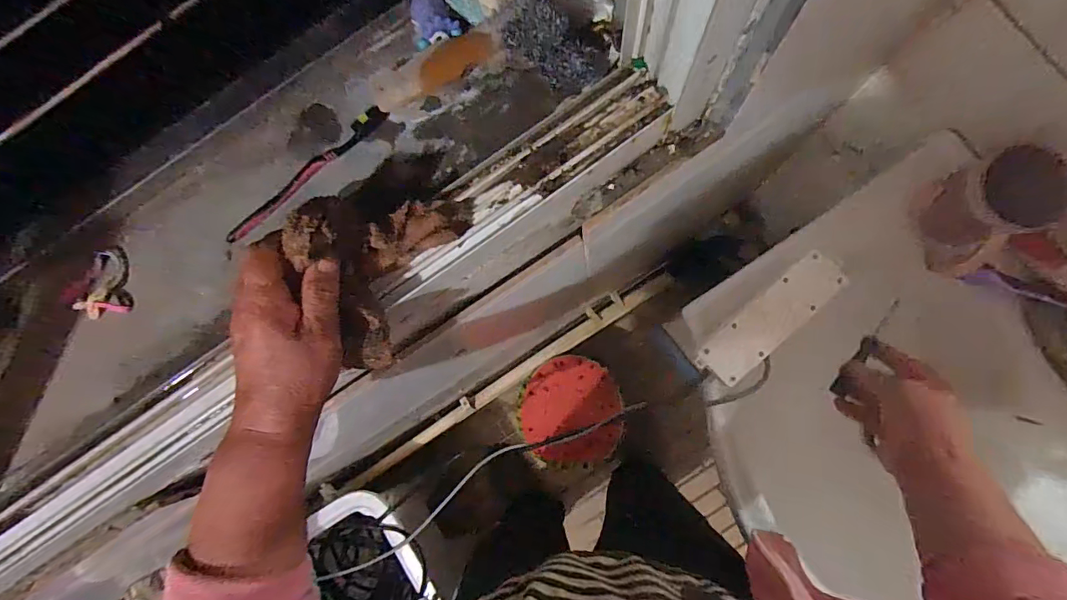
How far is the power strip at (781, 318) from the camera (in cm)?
52.5
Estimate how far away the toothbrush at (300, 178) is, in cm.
43.0
